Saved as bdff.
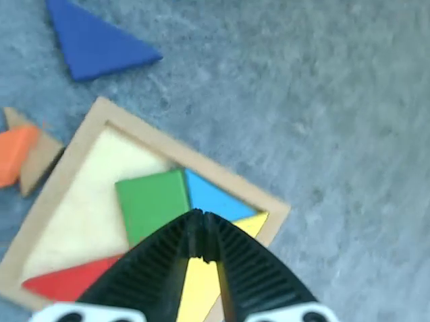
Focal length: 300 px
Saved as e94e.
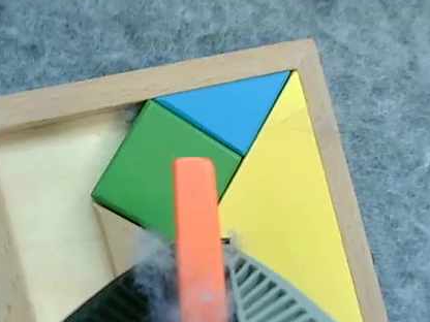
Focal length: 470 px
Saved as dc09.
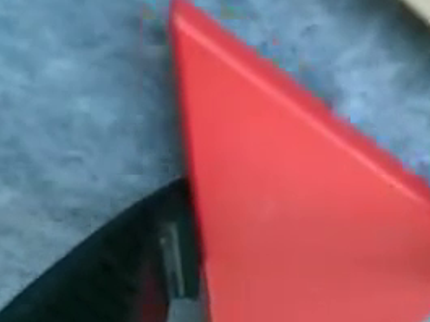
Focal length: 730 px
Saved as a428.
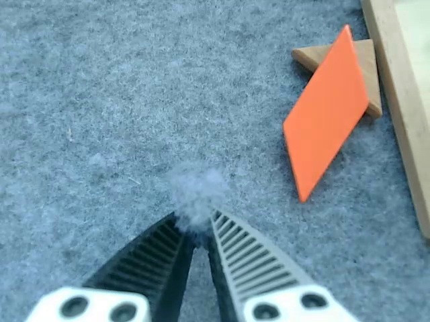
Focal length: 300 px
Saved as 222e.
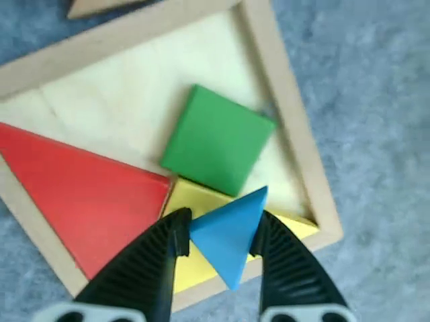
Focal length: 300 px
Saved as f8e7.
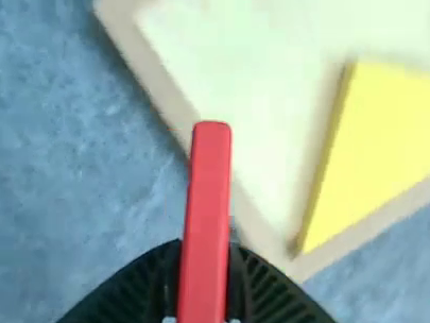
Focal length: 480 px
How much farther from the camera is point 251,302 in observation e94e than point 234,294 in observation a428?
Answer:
0.9 inches
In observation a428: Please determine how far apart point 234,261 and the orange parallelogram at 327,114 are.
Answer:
2.6 inches
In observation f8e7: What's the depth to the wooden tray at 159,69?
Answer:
6.3 inches
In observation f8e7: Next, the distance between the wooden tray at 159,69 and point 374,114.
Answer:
2.9 inches
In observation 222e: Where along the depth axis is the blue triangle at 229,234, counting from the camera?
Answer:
4.2 inches
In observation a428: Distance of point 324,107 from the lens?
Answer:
4.6 inches
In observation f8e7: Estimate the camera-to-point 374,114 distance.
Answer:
6.4 inches
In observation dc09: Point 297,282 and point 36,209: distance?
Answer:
1.7 inches
